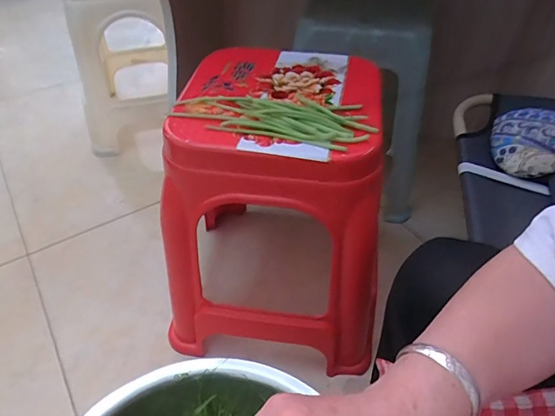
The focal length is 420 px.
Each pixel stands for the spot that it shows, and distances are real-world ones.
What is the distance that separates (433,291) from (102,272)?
760 millimetres

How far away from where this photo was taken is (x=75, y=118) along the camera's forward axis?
1.38m

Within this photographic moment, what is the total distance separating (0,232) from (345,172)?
947mm

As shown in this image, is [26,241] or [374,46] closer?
[374,46]

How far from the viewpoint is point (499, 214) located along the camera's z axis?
70.4cm

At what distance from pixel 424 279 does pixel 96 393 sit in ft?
2.16

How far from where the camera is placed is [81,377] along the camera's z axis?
0.80 metres

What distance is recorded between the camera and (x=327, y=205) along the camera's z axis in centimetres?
54.7

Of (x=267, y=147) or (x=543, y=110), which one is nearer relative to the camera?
(x=267, y=147)

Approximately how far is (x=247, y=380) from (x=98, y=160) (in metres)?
0.97

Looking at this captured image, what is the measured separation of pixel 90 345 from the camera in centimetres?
82.8

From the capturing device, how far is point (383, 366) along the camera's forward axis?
1.694ft

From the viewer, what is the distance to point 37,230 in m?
1.07

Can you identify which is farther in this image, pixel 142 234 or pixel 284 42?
pixel 284 42

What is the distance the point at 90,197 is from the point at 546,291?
1.12m

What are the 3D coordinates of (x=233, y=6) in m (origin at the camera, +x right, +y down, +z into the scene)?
(-0.119, -0.552, 1.156)

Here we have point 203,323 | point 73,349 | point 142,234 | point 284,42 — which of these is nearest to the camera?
point 203,323

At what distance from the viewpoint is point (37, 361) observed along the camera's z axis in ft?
2.64

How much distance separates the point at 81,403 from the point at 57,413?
0.04 metres

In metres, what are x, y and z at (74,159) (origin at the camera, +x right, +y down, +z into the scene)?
(-0.596, -0.143, 1.239)

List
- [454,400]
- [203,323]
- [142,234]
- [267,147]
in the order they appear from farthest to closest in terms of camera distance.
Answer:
[142,234], [203,323], [267,147], [454,400]

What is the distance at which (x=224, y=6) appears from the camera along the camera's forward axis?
3.854ft

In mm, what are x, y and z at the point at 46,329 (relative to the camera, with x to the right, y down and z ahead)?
(-466, 245, 853)
